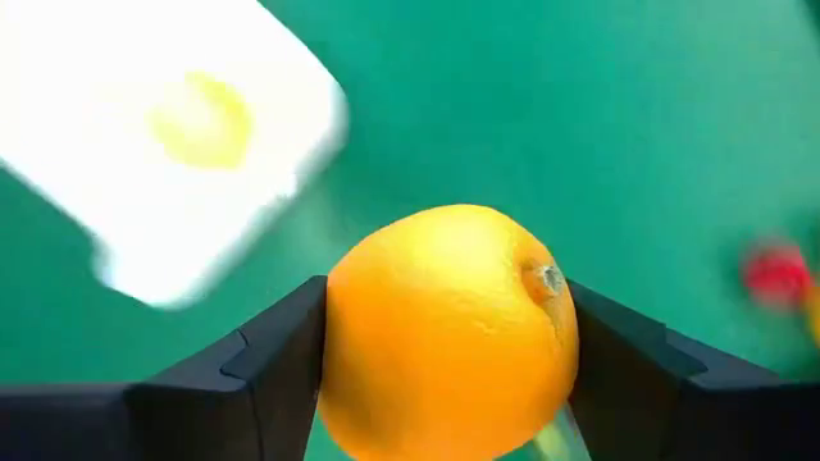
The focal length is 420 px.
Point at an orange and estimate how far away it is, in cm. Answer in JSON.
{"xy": [451, 339], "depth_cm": 7.8}
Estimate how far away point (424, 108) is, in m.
0.267
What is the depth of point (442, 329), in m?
0.079
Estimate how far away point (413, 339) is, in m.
0.080
